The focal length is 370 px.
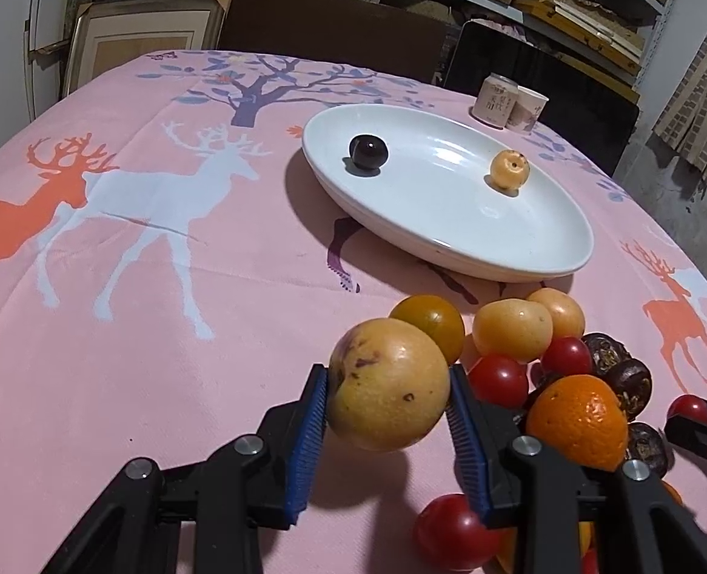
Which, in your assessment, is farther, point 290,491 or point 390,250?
point 390,250

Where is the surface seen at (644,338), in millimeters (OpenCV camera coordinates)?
(241, 44, 239)

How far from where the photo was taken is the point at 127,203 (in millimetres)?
205

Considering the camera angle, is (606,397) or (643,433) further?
(643,433)

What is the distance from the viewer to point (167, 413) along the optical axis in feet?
0.415

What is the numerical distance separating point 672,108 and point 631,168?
0.416m

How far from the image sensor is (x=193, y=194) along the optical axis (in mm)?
231

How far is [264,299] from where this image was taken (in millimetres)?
183

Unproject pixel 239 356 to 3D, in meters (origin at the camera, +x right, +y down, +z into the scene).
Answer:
(-0.050, 0.030, 0.156)

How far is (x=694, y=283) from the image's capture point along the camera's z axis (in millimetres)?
343

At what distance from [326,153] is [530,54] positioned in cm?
135.5

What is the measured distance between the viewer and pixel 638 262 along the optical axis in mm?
341

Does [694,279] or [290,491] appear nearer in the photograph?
[290,491]

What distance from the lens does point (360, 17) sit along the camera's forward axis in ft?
3.630

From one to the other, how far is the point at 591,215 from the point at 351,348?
431mm

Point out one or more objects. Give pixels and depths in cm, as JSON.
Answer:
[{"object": "pink deer-print cloth", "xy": [119, 345], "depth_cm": 13.9}, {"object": "speckled yellow fruit", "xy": [389, 385], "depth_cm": 10.0}]

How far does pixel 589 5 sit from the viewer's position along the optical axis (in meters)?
1.086

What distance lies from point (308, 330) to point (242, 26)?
1.367 m
